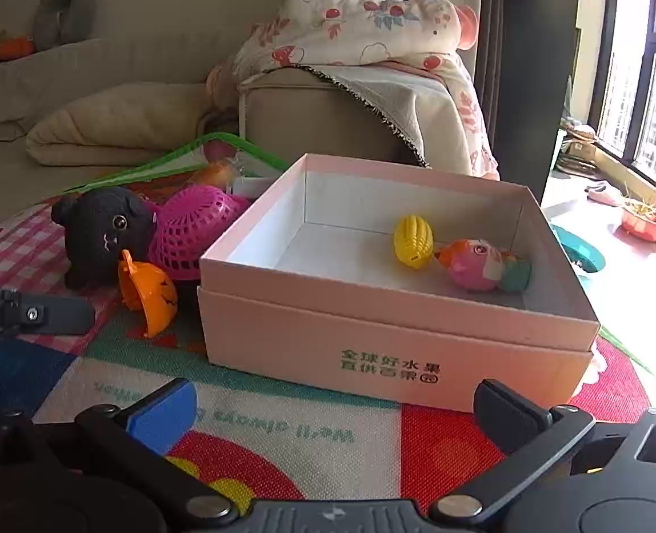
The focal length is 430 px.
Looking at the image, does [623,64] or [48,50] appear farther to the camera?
[623,64]

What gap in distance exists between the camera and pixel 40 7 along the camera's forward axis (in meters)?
1.071

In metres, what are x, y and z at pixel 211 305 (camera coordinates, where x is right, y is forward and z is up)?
(-0.058, 0.206, -0.019)

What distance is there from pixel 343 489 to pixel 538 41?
1.009 meters

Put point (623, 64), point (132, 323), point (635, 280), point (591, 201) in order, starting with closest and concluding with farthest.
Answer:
point (132, 323) < point (635, 280) < point (591, 201) < point (623, 64)

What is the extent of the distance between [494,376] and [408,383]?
4.3 centimetres

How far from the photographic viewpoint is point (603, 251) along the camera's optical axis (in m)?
1.675

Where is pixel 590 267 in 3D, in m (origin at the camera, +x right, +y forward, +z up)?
(0.904, 1.271, 0.005)

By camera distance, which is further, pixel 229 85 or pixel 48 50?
pixel 48 50

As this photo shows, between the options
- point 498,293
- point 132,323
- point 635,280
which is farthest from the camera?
point 635,280

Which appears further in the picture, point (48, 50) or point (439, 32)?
point (48, 50)

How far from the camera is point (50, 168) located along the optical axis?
0.740m

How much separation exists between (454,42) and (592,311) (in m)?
0.441

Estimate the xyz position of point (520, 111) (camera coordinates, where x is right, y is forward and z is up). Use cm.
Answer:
(45.5, 89.3, 37.3)

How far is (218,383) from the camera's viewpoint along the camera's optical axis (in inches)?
8.74

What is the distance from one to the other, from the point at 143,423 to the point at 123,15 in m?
1.504

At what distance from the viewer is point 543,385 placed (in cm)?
19.0

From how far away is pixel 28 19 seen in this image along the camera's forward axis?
3.718 feet

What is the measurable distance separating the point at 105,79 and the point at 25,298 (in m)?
1.188

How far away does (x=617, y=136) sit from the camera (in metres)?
2.700

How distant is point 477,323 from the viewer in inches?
7.19

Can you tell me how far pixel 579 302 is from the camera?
0.648ft

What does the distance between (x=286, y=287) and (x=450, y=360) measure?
8.4cm
